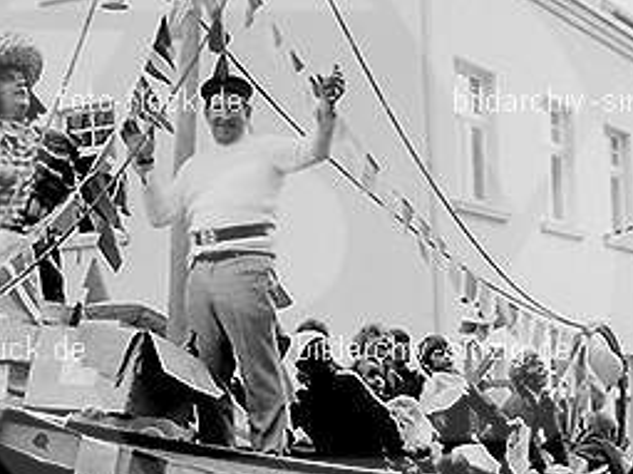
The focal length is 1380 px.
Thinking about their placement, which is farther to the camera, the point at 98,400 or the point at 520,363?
the point at 520,363

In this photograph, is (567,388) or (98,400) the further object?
(567,388)

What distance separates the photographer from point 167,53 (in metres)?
5.67

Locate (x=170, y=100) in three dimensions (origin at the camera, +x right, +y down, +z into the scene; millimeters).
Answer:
(-588, -545, 5592)

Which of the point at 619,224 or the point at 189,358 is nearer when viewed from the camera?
the point at 189,358

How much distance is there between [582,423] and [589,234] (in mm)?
816

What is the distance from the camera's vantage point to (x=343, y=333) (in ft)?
18.2

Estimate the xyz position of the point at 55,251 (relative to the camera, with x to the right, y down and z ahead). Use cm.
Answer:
(-101, 6, 536)

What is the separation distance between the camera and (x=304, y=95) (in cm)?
555

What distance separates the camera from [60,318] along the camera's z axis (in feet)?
17.2

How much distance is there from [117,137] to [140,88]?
0.92 ft

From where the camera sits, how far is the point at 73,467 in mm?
4295

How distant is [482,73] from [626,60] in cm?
83

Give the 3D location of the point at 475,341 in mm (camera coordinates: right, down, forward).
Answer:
(646, 425, 5640)

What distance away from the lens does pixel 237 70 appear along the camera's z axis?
221 inches

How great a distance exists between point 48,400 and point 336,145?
4.89ft

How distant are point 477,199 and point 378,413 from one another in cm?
92

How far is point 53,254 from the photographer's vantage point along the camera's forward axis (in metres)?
5.37

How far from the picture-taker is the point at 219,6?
5.67m

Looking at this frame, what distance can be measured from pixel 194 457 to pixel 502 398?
1.69 m

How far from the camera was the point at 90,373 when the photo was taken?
4.73 meters
